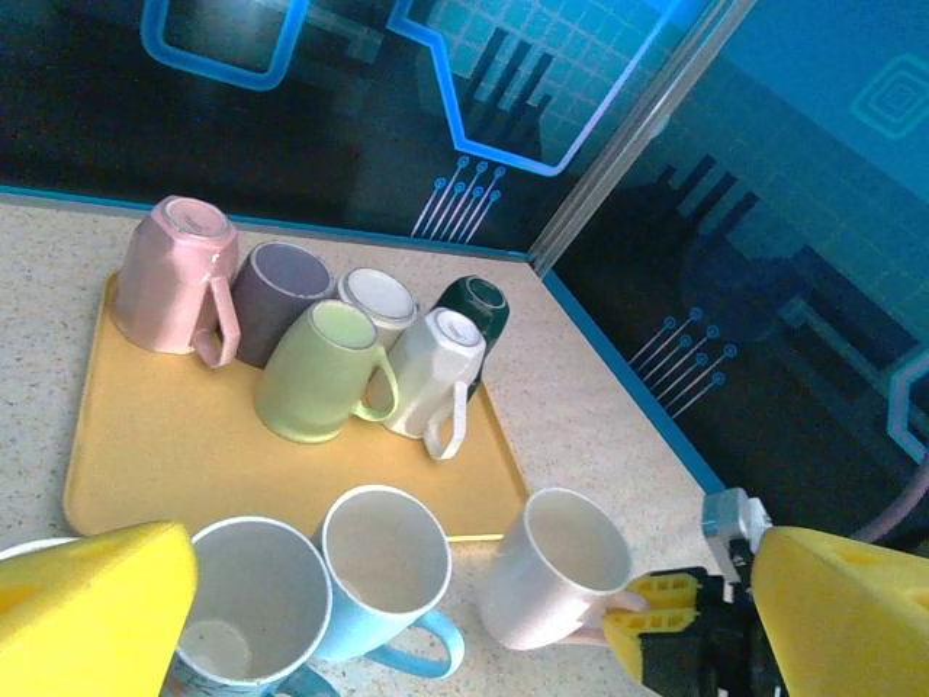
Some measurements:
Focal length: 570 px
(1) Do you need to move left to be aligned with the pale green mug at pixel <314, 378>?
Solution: Yes.
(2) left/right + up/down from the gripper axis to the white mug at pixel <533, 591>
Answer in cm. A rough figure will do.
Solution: Aligning the claw with the white mug at pixel <533, 591> in the gripper frame takes 4 cm right and 22 cm down.
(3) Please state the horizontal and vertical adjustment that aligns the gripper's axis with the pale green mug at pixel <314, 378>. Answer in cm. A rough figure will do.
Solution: The alignment correction needed for the pale green mug at pixel <314, 378> in the tool frame is 12 cm left and 15 cm down.
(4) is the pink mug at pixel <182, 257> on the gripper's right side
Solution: No.
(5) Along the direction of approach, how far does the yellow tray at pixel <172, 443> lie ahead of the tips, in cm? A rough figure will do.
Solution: 27 cm more.
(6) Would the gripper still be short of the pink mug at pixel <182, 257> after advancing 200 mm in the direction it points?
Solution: Yes.
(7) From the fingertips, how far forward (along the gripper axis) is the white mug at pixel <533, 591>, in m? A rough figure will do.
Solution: The white mug at pixel <533, 591> is 0.18 m ahead.
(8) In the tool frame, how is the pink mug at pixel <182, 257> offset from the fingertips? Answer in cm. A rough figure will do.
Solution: In the end effector's own frame, reaching the pink mug at pixel <182, 257> takes a move of 21 cm left, 6 cm down and 33 cm forward.
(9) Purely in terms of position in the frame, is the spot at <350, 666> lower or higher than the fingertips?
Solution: In the frame, the spot at <350, 666> appears lower than the fingertips.
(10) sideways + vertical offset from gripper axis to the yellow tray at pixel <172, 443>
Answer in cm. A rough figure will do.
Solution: To center the yellow tray at pixel <172, 443> on the tool axis, the gripper moves 22 cm left and 18 cm down.
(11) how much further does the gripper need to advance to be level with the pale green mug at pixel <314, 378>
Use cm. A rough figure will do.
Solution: 31 cm more.
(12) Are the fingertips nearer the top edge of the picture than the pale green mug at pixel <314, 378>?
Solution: No.
